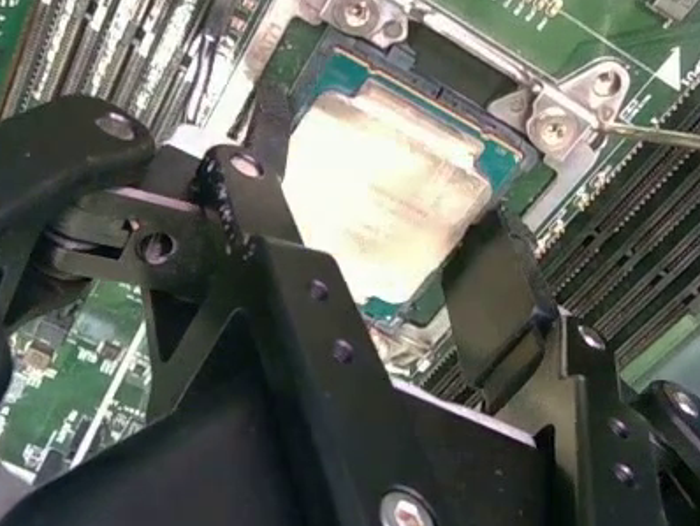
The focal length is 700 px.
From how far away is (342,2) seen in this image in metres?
0.128

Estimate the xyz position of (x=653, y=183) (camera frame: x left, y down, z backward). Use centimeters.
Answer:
(-6.5, -1.7, -15.0)

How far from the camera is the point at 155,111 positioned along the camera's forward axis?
0.479ft

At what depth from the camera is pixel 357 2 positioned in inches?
5.01

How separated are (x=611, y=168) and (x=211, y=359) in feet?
0.326

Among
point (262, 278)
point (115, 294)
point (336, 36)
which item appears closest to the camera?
point (262, 278)

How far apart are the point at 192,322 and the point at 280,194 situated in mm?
24

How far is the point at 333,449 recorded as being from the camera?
0.216ft

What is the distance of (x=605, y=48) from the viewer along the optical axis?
136mm

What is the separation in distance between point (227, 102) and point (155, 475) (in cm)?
9.8

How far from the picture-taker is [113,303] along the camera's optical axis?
17.9 cm

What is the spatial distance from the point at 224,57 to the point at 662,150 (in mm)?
92

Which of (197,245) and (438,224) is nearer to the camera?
(197,245)

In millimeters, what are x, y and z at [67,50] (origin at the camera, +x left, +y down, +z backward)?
(57, -43, -137)

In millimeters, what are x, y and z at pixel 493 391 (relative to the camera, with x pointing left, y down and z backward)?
(-25, 22, -123)

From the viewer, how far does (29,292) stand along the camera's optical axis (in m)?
0.093

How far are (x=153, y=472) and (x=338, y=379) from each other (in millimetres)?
21

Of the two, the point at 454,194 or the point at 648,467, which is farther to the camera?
the point at 454,194

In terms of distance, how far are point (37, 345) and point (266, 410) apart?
13.7 cm

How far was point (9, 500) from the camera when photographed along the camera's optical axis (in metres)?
0.060

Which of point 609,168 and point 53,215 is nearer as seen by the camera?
point 53,215

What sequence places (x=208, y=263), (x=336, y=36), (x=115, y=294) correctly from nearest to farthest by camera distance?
(x=208, y=263)
(x=336, y=36)
(x=115, y=294)

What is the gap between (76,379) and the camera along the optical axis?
0.642ft
